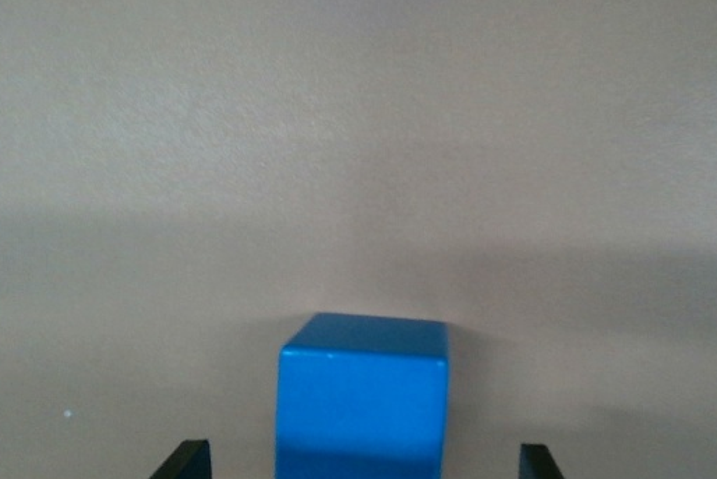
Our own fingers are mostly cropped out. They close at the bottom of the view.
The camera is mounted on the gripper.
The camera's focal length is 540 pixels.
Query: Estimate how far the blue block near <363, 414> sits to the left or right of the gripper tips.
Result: 0.2 cm to the left.
